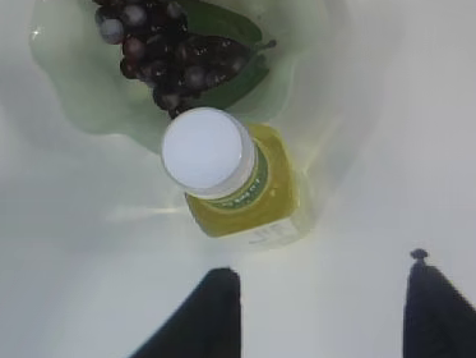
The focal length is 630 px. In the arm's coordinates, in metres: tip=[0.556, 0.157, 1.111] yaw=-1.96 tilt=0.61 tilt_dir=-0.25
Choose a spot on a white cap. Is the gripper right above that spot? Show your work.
White cap: pixel (209, 148)
Spot straight below the gripper: (360, 303)
Offset right in the picture ≈ -0.062 m
Offset up in the picture ≈ 0.067 m
Picture right, in the arm's axes = (cos(yaw), sin(yaw)) = (cos(-1.96), sin(-1.96)) = (-0.379, -0.925)
Picture up, in the arm's axes = (-sin(yaw), cos(yaw)) = (0.925, -0.379)
Move = offset right × picture right + offset up × picture up = -0.062 × (-0.379, -0.925) + 0.067 × (0.925, -0.379) = (0.085, 0.032) m
Target = tip + move = (0.556, 0.157) + (0.085, 0.032) = (0.641, 0.189) m
Length of the move = √(0.085² + 0.032²) = 0.091 m
Lined up (within 0.02 m)? 0.091 ≥ 0.02, so no
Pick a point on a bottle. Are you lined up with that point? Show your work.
Bottle: pixel (231, 168)
Spot straight below the gripper: (360, 303)
Offset right in the picture ≈ -0.052 m
Offset up in the picture ≈ 0.059 m
Picture right, in the arm's axes = (cos(yaw), sin(yaw)) = (cos(-1.96), sin(-1.96)) = (-0.379, -0.925)
Picture up, in the arm's axes = (-sin(yaw), cos(yaw)) = (0.925, -0.379)
Move = offset right × picture right + offset up × picture up = -0.052 × (-0.379, -0.925) + 0.059 × (0.925, -0.379) = (0.074, 0.026) m
Target = tip + move = (0.556, 0.157) + (0.074, 0.026) = (0.630, 0.183) m
Length of the move = √(0.074² + 0.026²) = 0.078 m
Lined up (within 0.02 m)? 0.078 ≥ 0.02, so no
